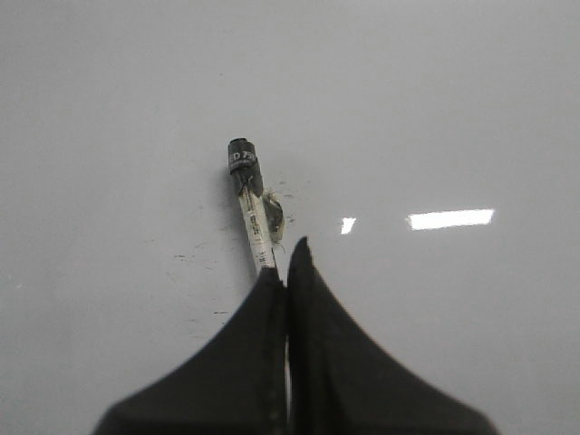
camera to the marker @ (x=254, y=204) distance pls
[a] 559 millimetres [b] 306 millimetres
b
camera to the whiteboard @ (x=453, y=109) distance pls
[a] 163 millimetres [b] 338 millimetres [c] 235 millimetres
b
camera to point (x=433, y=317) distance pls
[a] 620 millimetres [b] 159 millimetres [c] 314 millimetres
c
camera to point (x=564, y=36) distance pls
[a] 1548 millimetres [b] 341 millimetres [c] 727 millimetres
b
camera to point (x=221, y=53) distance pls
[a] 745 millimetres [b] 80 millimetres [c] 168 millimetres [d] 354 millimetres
d
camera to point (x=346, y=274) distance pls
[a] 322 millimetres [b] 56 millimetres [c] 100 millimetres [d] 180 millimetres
a
